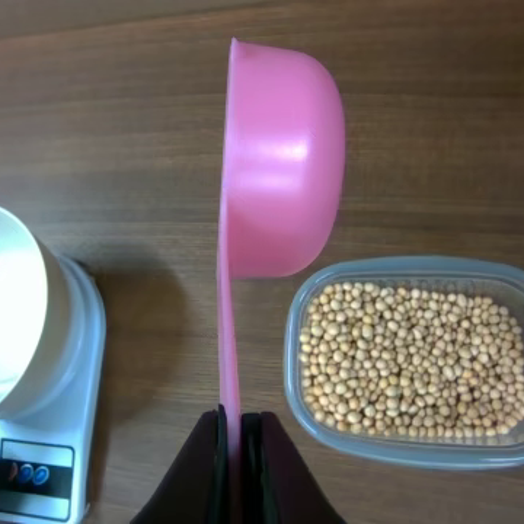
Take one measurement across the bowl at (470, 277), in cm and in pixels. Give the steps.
Physical size ≈ 12.1 cm
Edge pixels: (430, 256), (430, 467)
Apparent size = 467 - 256 = 211 px
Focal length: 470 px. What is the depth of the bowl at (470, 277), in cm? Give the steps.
Depth = focal length * physical size / apparent size = 470 * 12.1 / 211 = 27.0 cm
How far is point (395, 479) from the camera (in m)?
0.325
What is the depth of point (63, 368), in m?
0.353
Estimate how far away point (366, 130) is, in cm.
40.4
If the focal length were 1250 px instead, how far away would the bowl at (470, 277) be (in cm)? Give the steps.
Depth = focal length * physical size / apparent size = 1250 * 12.1 / 211 = 71.7 cm
